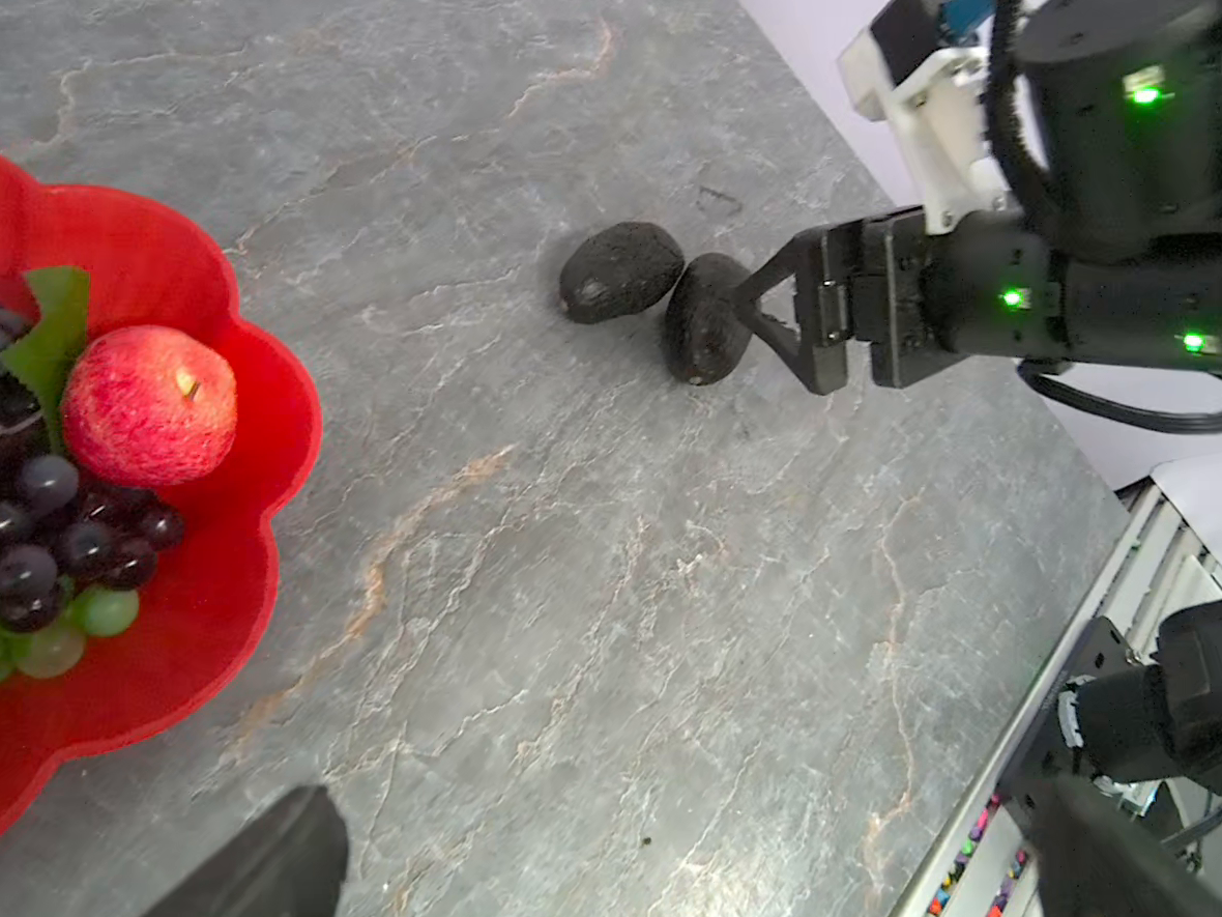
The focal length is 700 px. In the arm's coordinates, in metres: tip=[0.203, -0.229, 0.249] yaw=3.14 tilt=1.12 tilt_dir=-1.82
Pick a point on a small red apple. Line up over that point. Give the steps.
Small red apple: at (146, 406)
Going straight down, the gripper lands at: (386, 908)
Error right in the picture ≈ -0.122 m
Error up in the picture ≈ 0.141 m
Picture right, in the arm's axes = (cos(yaw), sin(yaw)) = (cos(3.14), sin(3.14)) = (-1.000, 0.002)
Picture up, in the arm's axes = (-sin(yaw), cos(yaw)) = (-0.002, -1.000)
Move = error right × picture right + error up × picture up = -0.122 × (-1.000, 0.002) + 0.141 × (-0.002, -1.000) = (0.122, -0.141) m
Goal = tip + move = (0.203, -0.229) + (0.122, -0.141) = (0.325, -0.370) m
Distance to move = √(0.122² + (-0.141)²) = 0.186 m
Lined up already (within 0.02 m)? 0.186 ≥ 0.02, so no
